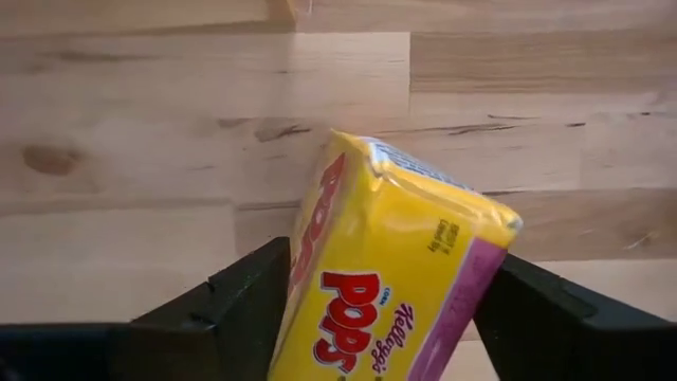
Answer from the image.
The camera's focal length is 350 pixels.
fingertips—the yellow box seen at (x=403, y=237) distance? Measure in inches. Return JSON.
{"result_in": 1.4}
